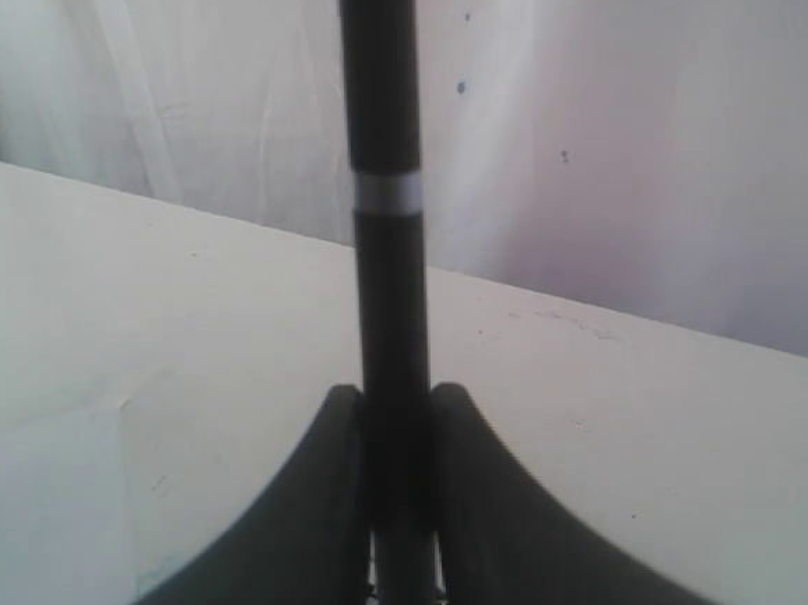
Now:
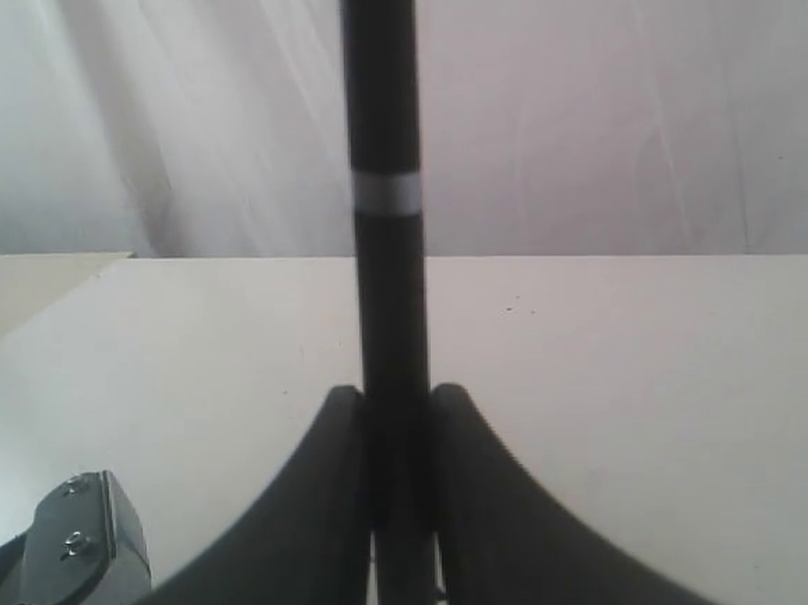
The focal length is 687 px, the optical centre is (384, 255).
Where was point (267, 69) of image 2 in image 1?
[81, 7]
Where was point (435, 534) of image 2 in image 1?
on the gripper
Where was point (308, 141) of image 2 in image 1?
[109, 80]
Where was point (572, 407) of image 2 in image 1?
[189, 331]
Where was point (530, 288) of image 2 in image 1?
[222, 245]
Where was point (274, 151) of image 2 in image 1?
[81, 80]
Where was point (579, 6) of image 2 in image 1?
[309, 39]
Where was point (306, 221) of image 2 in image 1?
[103, 148]
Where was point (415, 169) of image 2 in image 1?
moved
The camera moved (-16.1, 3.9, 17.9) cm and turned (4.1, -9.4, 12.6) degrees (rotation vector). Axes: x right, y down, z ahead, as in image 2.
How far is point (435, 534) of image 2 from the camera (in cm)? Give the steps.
In image 1: it moves with the camera, so can't triangulate
Estimated depth: about 10.5 cm
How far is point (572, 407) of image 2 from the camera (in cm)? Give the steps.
In image 1: (189, 331)
Lens distortion: small
Without the rotation = (189, 331) rotated by (-4.1, 9.4, -12.6) degrees = (330, 406)
Disparity in x = 330 - 572 = -242 px
Pixels from centre = 330 - 384 = -54 px
Depth = (focal length * move right - pixels from centre * move ahead) / disparity = (687 * (-16.1) - (-54) * 17.9) / (-242) = (-11060.7 - (-966.6)) / (-242) = -10094.1 / (-242) = 41.7 cm
